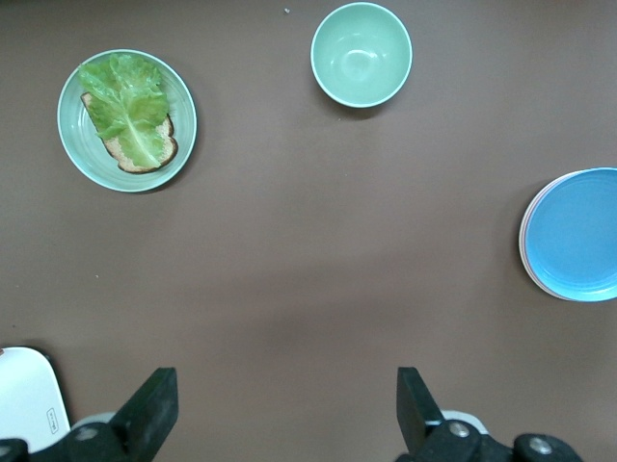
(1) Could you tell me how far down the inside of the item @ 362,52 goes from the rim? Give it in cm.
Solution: ~3.1 cm
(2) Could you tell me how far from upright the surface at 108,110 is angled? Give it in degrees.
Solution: ~71 deg
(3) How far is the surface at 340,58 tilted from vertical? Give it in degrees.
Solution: ~79 deg
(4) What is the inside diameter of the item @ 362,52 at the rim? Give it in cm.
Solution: ~13.0 cm
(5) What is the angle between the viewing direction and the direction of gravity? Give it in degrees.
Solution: ~6 deg
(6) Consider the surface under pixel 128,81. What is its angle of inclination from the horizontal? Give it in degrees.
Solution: ~15 deg
